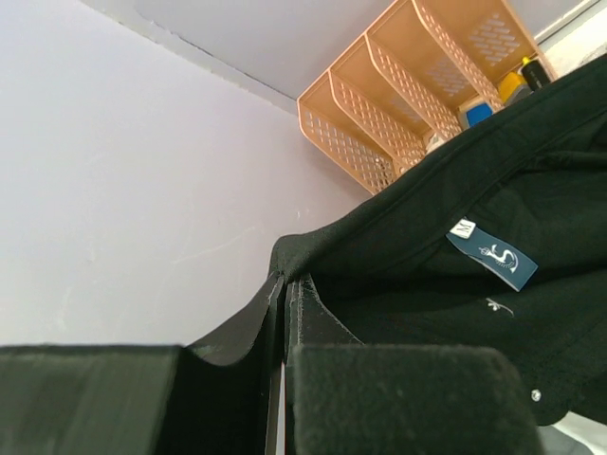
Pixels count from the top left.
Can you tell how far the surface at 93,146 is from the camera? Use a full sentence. The camera is separated from the surface at 93,146 by 423 millimetres.
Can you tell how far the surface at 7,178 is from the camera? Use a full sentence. The camera is separated from the surface at 7,178 by 355 millimetres.
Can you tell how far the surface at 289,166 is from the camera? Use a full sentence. The camera is separated from the surface at 289,166 by 642 millimetres.
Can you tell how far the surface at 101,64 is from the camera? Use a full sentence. The camera is separated from the surface at 101,64 by 487 millimetres.
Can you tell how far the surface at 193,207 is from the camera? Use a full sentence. The camera is separated from the surface at 193,207 by 471 millimetres.
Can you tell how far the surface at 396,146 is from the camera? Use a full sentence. The camera is separated from the surface at 396,146 by 660 millimetres.
